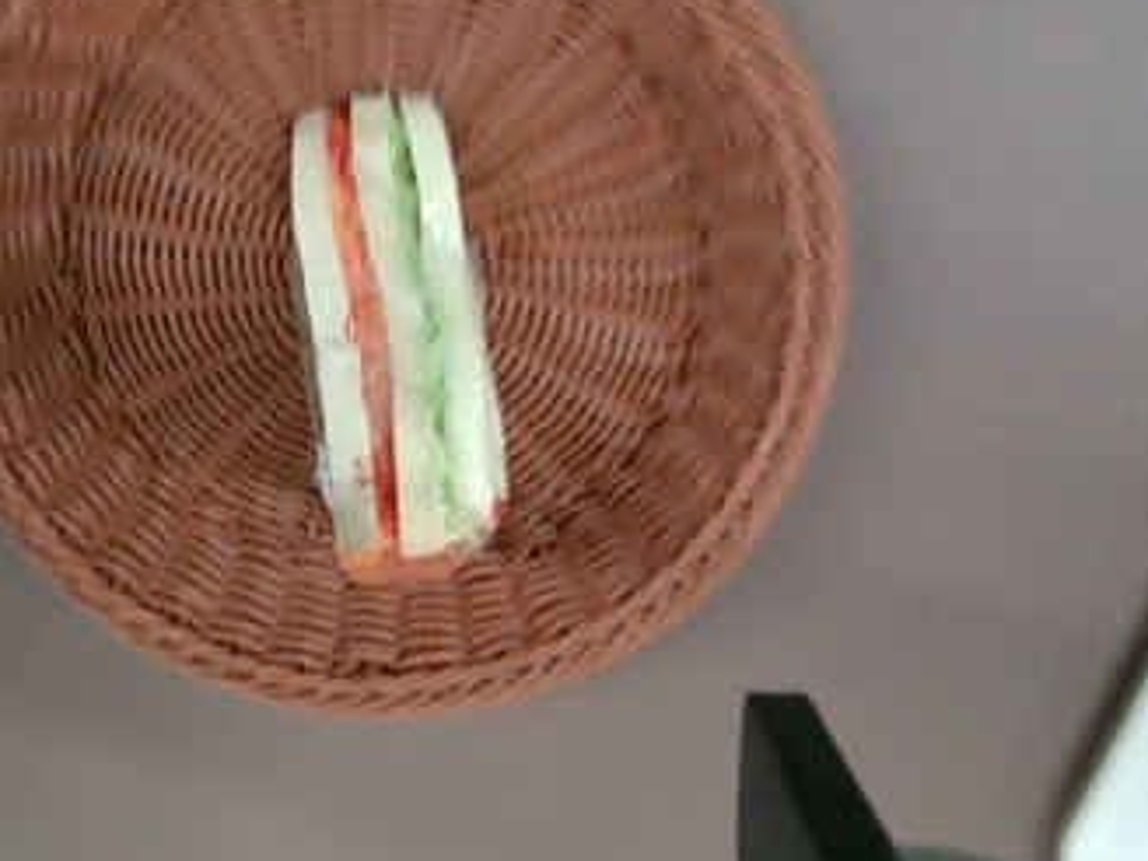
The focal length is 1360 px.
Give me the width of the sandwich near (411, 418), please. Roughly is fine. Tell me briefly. roughly 2 inches
